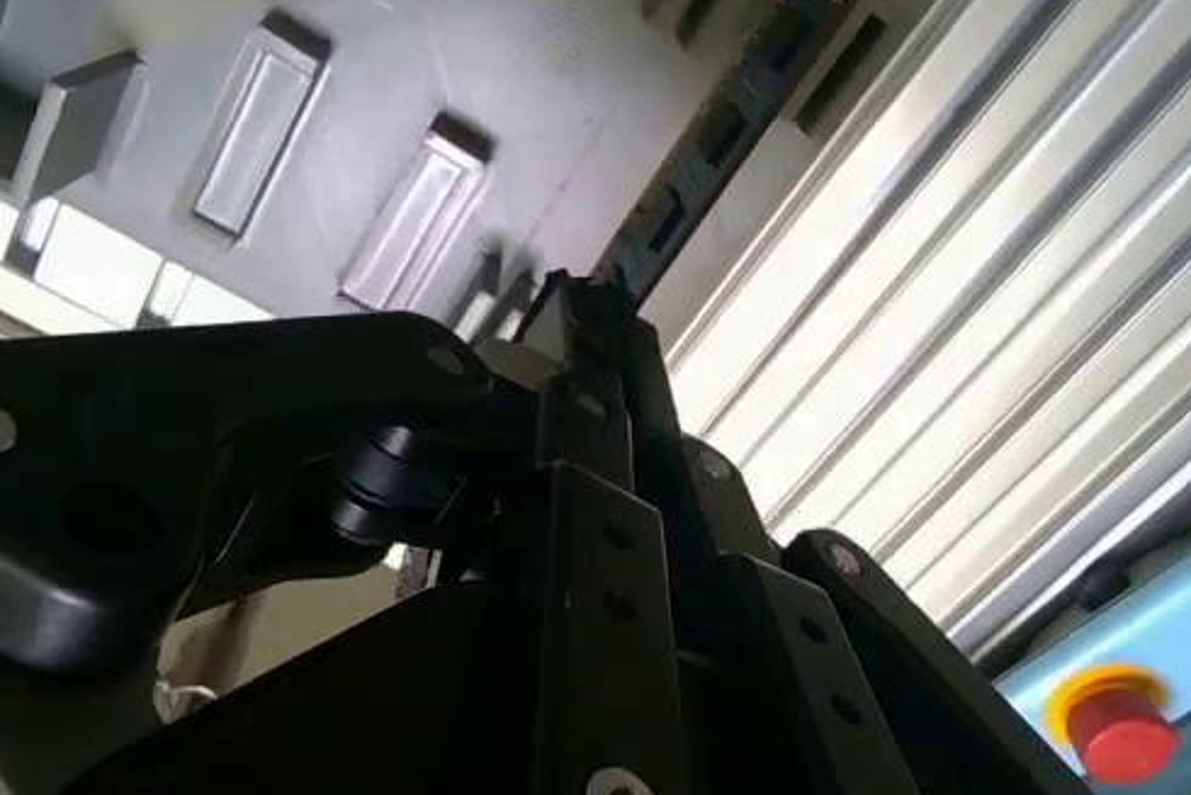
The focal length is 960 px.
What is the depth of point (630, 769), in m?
0.066
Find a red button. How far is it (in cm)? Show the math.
Location: (1124, 740)
Endpoints: (1100, 693), (1146, 778)
Span in pixels = sqrt((1146 - 1100)^2 + (778 - 693)^2) = 97 px
True span: about 2.9 cm
Depth = focal length * true span / span in pixels = 960 * 2.9 / 97 = 28.7 cm
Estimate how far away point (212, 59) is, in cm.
24.1
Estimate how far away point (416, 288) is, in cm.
26.6
